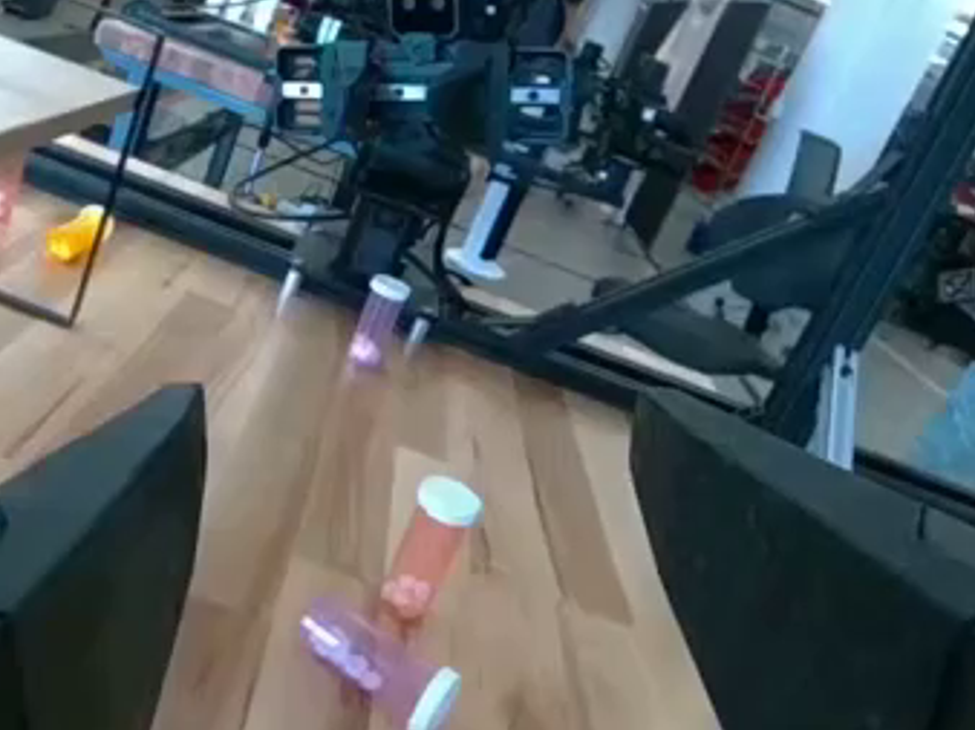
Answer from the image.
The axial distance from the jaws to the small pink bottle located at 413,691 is 0.19m.
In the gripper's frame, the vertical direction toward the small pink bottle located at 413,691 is down.
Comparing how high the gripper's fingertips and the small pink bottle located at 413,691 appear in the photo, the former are higher.
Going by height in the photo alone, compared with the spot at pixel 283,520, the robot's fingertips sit higher.
